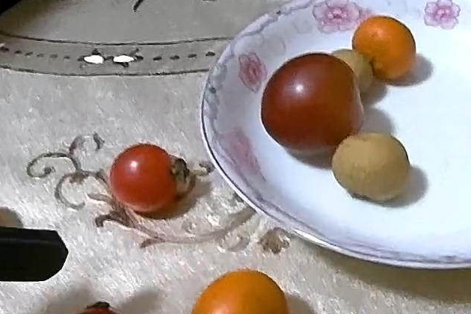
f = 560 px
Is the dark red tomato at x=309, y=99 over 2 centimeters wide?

Yes.

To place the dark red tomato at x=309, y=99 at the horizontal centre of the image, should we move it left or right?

left

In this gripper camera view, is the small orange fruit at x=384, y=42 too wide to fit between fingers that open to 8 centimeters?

No.

